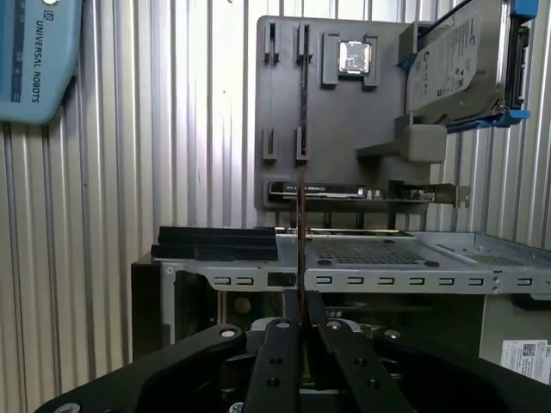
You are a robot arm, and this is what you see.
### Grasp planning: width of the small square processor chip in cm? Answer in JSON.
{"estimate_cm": 3.4}

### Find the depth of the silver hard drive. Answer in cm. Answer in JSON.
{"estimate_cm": 29.2}

